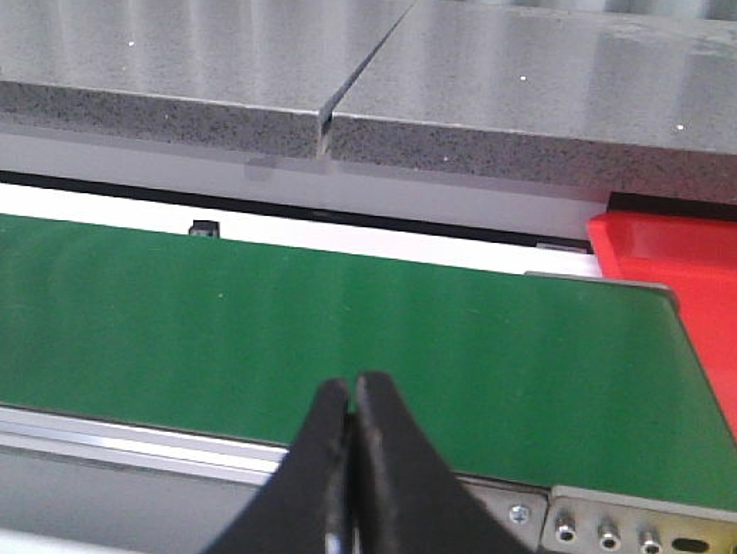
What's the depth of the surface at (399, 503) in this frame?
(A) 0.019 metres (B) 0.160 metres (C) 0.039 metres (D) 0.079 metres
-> (D)
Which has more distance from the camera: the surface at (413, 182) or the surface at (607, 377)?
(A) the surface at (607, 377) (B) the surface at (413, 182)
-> (B)
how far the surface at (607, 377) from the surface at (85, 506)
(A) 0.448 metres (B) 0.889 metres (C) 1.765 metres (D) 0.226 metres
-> (D)
